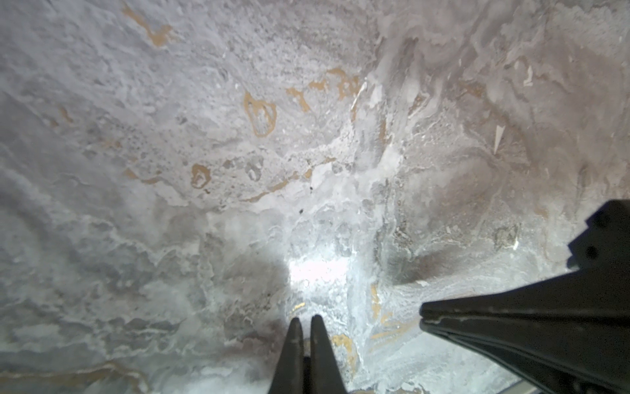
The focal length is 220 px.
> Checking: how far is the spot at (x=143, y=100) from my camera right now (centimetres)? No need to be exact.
8
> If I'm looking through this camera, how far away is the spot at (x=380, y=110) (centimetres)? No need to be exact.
11
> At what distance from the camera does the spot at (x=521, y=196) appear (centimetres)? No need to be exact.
18
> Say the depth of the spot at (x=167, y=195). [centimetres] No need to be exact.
8
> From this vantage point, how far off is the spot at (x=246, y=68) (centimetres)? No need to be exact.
9
